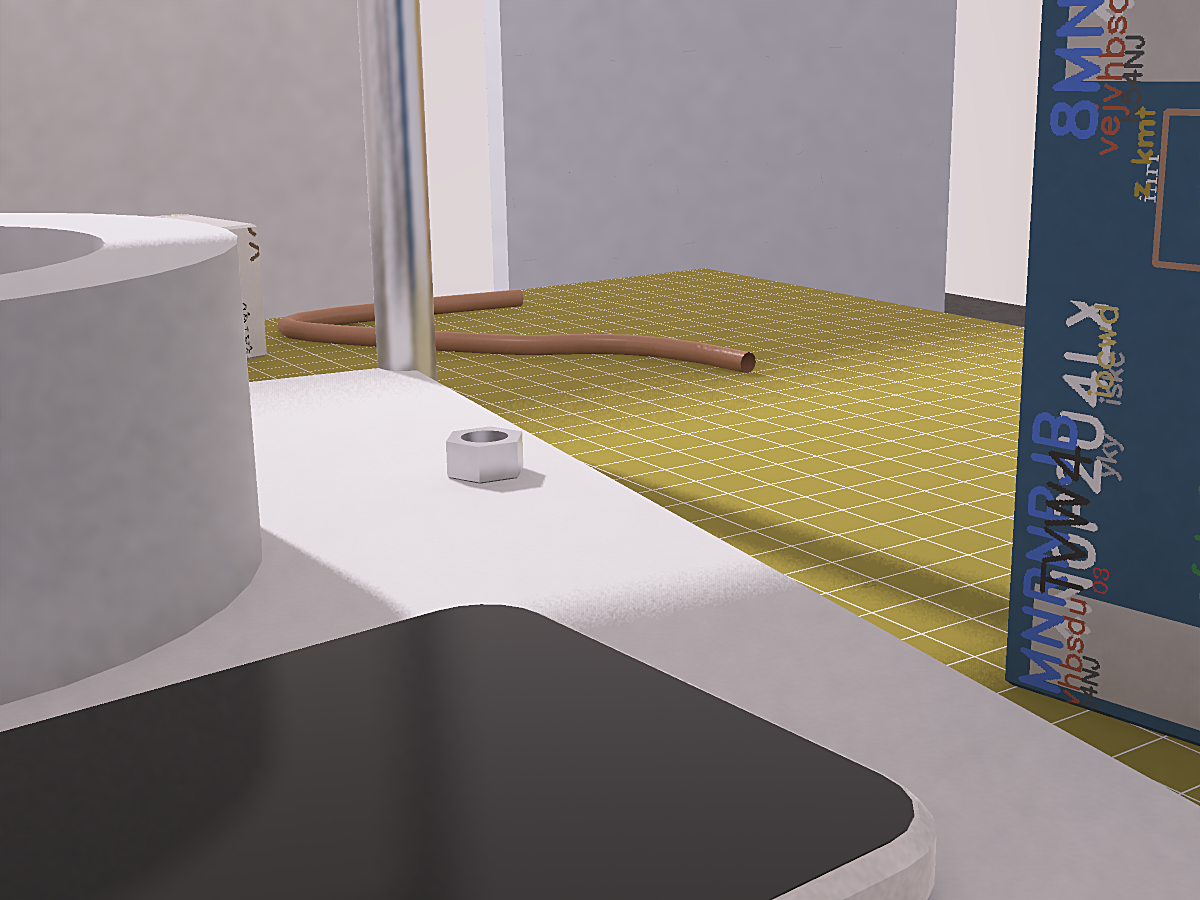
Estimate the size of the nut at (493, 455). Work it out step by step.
Real size ≈ 1.4 cm
Edge pixels: (446, 455), (522, 455)
Apparent size = 522 - 446 = 76 px
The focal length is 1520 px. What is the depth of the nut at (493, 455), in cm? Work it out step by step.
Distance from the camera = focal length · real size / apparent size = 1520 · 1.4 / 76 = 28.0 cm
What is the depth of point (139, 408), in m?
0.191
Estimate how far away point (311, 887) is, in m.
0.126
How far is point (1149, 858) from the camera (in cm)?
14.4
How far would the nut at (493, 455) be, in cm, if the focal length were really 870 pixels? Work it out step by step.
Distance from the camera = focal length · real size / apparent size = 870 · 1.4 / 76 = 16.0 cm
